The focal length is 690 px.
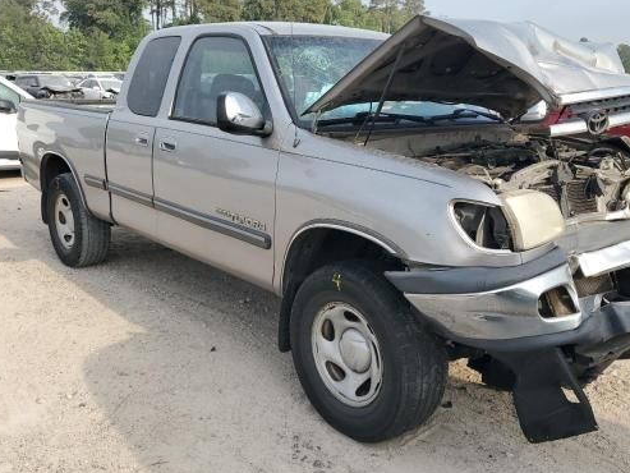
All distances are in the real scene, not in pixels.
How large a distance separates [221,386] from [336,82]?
1.77m

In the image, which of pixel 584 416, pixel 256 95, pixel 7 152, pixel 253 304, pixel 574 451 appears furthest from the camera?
pixel 7 152

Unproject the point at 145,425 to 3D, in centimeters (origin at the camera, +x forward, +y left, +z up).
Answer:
(343, 84, -93)

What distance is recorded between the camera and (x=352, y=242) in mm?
3467

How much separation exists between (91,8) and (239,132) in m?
80.6

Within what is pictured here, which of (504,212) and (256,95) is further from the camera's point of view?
(256,95)

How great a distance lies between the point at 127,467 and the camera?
3.09 m

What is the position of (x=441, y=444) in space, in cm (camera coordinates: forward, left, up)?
(328, -61, -100)

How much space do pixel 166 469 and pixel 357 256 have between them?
1.33m

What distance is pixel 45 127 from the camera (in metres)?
6.06

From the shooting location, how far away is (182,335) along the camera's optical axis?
4518mm

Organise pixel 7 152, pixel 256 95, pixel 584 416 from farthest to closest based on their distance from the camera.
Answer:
1. pixel 7 152
2. pixel 256 95
3. pixel 584 416

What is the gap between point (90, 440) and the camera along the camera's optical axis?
3310 mm

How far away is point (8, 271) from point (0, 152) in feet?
15.6

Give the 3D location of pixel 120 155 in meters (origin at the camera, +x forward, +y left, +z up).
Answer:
(4.97, 1.39, 0.58)

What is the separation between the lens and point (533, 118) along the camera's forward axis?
445cm

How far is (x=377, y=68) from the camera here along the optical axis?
324 cm

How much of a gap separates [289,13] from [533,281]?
3603 millimetres

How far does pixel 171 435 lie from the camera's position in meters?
3.34

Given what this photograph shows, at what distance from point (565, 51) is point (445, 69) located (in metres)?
0.59

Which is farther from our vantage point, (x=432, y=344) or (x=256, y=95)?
(x=256, y=95)

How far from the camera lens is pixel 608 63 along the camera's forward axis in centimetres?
361

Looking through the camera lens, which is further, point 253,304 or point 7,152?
point 7,152
